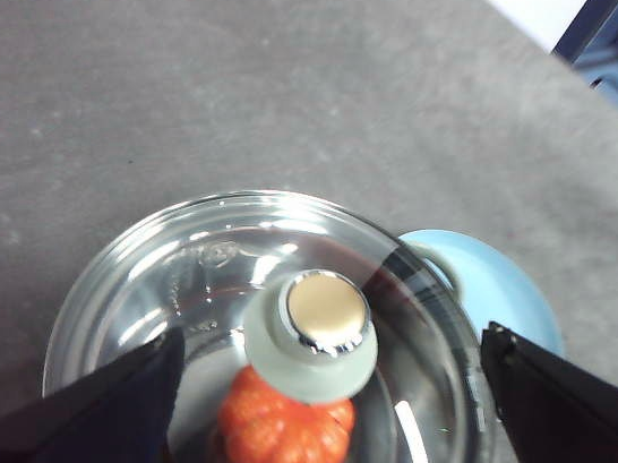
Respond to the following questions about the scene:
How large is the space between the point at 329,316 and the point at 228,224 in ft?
0.394

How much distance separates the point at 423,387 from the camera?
0.328 metres

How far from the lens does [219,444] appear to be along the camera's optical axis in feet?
1.121

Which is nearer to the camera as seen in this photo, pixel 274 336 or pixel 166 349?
pixel 166 349

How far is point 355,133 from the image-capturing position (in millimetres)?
646

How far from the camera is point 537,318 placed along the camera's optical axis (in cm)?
51.6

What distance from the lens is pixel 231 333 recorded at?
1.197 feet

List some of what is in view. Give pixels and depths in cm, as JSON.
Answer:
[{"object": "orange-red pumpkin", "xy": [285, 440], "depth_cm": 26.9}]

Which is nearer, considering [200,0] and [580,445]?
[580,445]

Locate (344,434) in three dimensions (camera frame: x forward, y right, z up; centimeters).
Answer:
(28.1, 2.0, -11.1)

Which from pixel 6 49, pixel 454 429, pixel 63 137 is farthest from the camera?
pixel 6 49

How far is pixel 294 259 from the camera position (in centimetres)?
35.6

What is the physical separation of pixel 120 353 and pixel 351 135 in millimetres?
432

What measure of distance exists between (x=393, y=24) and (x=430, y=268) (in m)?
0.627

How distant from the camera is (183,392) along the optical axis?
1.178ft

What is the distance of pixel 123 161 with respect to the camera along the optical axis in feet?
1.696

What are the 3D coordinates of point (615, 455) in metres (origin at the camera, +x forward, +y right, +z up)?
(0.080, 0.049, -0.036)

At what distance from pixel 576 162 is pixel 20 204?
2.304 feet
